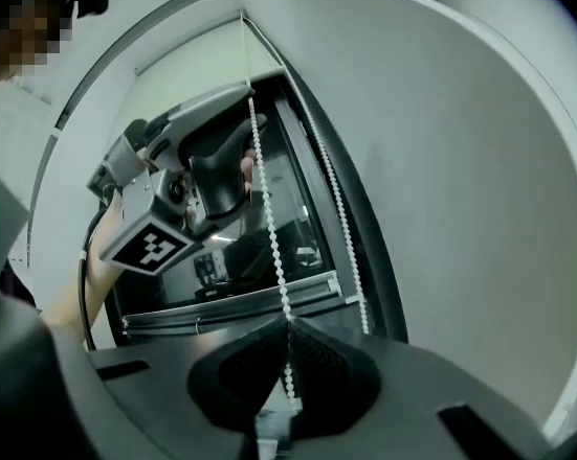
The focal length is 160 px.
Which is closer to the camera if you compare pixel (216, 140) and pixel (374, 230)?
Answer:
pixel (216, 140)
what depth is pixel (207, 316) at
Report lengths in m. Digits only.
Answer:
0.300
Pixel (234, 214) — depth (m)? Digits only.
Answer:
0.141
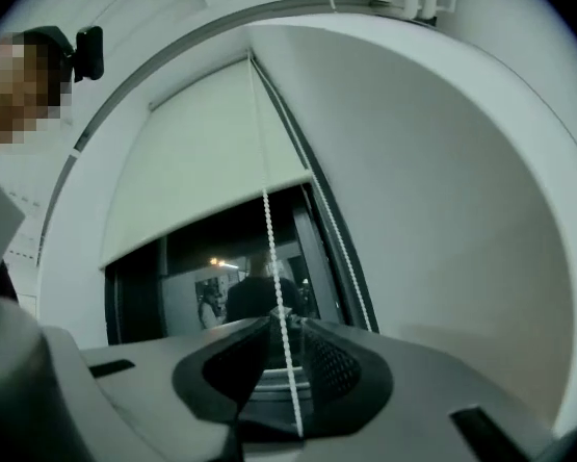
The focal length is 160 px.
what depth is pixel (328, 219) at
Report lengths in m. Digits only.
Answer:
0.267
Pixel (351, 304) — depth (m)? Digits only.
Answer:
0.221
